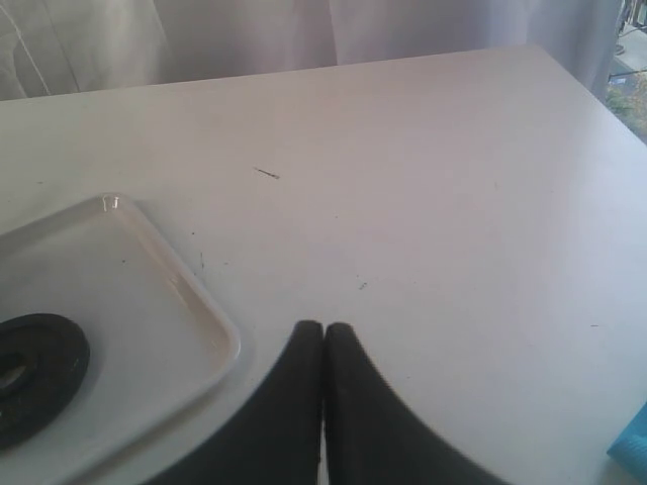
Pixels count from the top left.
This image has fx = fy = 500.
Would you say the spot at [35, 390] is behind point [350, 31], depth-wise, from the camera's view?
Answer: no
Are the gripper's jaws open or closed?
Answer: Closed, or nearly so
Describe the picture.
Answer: A black gripper points over a pale, lightly marked tabletop, with a light tray holding a round black object on the left, a bit of something teal at the right edge and pale sheeting behind.
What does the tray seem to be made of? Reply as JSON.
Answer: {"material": "plastic"}
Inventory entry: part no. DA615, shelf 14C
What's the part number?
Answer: The part number is DA615.
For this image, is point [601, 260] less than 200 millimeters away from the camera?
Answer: no
